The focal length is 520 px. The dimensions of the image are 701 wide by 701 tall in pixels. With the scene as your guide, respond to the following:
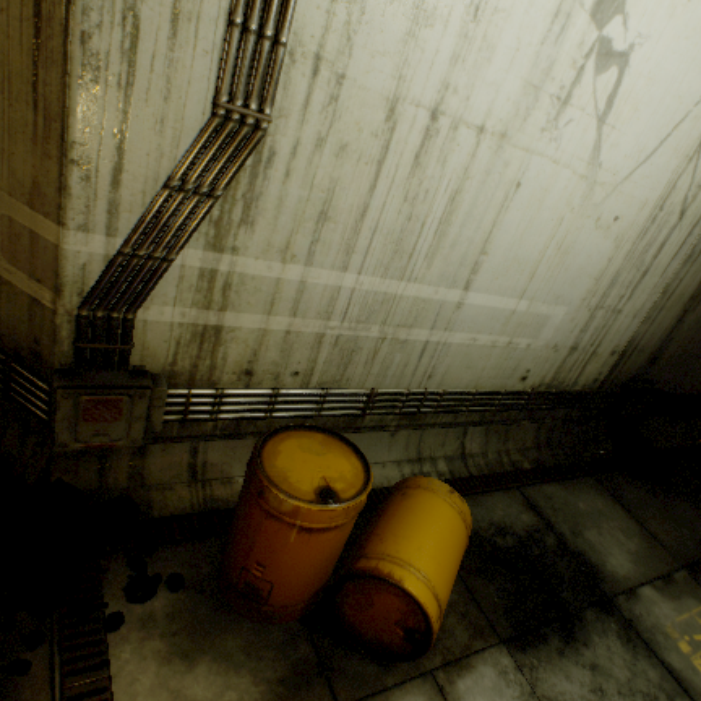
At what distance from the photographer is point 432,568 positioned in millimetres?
3465

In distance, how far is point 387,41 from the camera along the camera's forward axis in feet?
10.5

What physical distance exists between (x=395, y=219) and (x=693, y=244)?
13.1 feet

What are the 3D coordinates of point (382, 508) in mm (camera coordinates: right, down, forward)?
(266, 1270, 4079)

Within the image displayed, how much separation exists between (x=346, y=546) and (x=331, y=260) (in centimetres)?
239

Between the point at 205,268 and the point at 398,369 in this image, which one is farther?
the point at 398,369

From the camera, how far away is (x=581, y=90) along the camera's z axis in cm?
391

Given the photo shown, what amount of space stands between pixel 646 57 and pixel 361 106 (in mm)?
2456

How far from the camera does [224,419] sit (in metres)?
4.31

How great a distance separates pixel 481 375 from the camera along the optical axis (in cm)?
541

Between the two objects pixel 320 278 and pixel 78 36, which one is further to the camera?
pixel 320 278

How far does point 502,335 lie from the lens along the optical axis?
517cm

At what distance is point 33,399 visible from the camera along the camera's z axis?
3.67m

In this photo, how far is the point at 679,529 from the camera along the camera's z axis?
608cm

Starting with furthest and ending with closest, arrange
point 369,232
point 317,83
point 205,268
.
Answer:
point 369,232 > point 205,268 > point 317,83

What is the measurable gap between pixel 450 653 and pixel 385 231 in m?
3.24

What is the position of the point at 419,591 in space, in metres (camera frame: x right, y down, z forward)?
(0.46, 1.57, 3.26)

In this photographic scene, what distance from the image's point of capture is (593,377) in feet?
21.0

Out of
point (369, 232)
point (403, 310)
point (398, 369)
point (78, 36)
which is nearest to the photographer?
point (78, 36)

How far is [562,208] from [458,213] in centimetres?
112

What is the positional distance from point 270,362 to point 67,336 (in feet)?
4.45

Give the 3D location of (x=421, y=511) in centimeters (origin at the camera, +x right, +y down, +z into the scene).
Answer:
(55, 124, 387)
